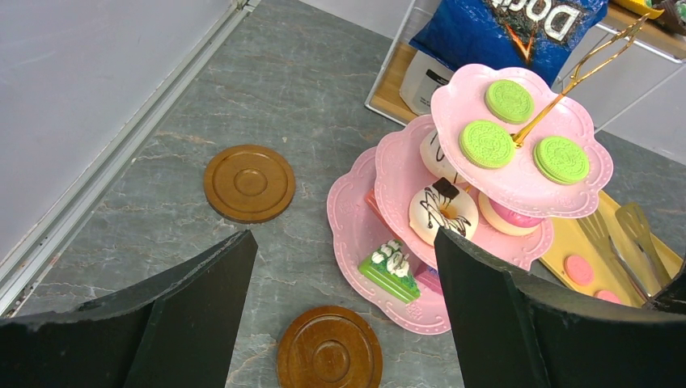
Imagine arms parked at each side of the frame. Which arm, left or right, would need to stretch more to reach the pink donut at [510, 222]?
left

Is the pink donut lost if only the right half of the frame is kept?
no

